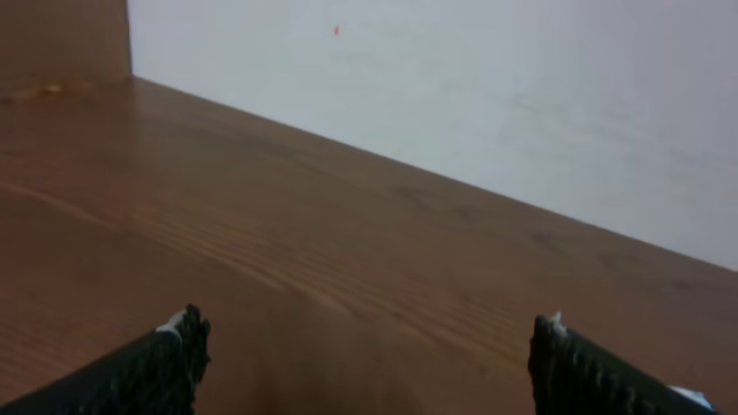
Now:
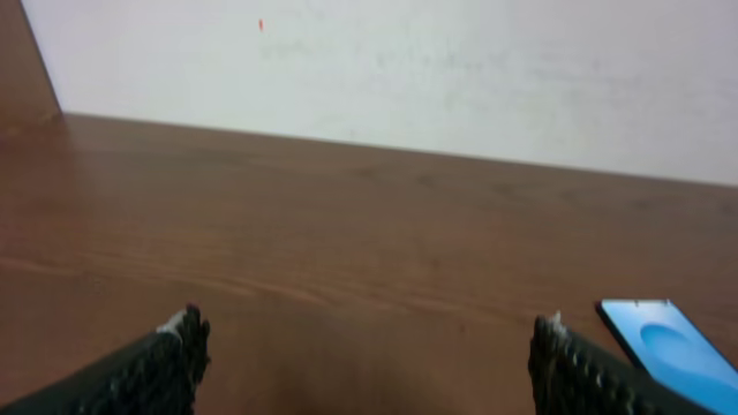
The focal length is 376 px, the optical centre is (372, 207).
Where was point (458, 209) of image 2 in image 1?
[493, 248]
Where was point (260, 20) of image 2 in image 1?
[336, 26]
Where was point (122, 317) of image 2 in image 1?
[155, 282]
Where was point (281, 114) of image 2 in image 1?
[336, 119]
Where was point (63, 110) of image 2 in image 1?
[134, 74]
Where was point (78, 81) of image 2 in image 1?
[155, 50]
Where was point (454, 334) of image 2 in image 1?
[474, 375]
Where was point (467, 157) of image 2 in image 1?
[508, 198]
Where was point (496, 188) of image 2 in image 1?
[534, 235]
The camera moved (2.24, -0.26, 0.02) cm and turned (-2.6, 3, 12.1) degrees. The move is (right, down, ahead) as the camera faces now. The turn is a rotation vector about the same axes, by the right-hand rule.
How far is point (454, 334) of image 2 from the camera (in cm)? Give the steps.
In image 1: (474, 375)
Lens distortion: small
Corrected for the turn = (474, 375) rotated by (2.6, -3, -12.1) degrees = (482, 331)
Disparity in x = 482 - 454 = 28 px
Pixels from centre = 482 - 372 = 110 px
Depth = (focal length * move right - pixels from centre * move ahead) / disparity = (376 * 2.24 - 110 * 0.02) / 28 = (842.24 - 2.2) / 28 = 840.04 / 28 = 30.0 cm
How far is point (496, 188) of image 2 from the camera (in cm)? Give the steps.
In image 1: (534, 235)
Lens distortion: small
Corrected for the turn = (534, 235) rotated by (2.6, -3, -12.1) degrees = (512, 186)
Disparity in x = 512 - 496 = 16 px
Pixels from centre = 512 - 372 = 140 px
Depth = (focal length * move right - pixels from centre * move ahead) / disparity = (376 * 2.24 - 140 * 0.02) / 16 = (842.24 - 2.8) / 16 = 839.44 / 16 = 52.5 cm
